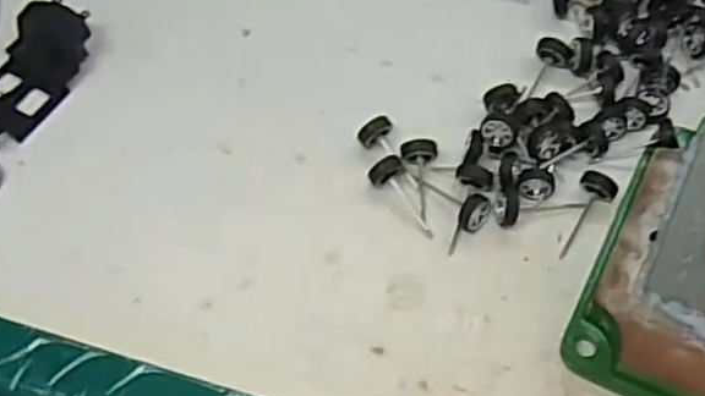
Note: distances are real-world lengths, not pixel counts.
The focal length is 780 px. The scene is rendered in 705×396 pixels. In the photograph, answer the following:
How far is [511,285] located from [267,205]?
136mm

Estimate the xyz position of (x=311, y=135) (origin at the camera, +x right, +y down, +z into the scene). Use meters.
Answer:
(-0.022, -0.034, 0.440)

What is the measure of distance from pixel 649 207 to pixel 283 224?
0.187m

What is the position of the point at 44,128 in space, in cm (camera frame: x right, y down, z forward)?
(-17.1, -3.8, 46.1)

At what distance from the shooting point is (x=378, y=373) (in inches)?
14.63

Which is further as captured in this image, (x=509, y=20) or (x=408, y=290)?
(x=509, y=20)

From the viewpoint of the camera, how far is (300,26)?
0.480m

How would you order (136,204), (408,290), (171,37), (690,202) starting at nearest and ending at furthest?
(690,202)
(408,290)
(136,204)
(171,37)

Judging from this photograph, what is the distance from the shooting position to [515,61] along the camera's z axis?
45.0cm

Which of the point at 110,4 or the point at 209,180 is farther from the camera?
the point at 110,4

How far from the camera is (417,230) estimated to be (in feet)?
1.328

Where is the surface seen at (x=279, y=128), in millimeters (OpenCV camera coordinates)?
(-40, -38, 445)

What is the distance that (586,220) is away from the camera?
398mm

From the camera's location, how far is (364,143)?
424 mm

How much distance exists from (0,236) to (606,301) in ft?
1.021

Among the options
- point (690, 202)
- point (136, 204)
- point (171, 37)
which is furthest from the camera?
point (171, 37)

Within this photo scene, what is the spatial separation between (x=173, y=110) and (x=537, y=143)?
206 mm

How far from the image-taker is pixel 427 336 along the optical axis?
1.239 feet

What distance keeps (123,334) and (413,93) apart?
20.2 cm

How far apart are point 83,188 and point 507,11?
0.855ft

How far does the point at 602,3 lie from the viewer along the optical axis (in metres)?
0.450

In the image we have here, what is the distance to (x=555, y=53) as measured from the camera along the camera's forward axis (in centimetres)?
43.8

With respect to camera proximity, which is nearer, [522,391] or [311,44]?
[522,391]
